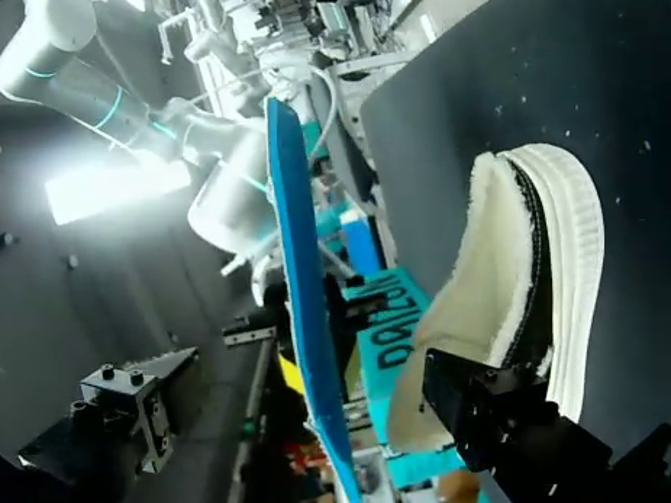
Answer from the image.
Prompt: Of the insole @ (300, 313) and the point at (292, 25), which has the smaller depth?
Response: the insole @ (300, 313)

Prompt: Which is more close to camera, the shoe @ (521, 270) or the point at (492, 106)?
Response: the shoe @ (521, 270)

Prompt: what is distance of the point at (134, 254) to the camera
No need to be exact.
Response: about 284 centimeters

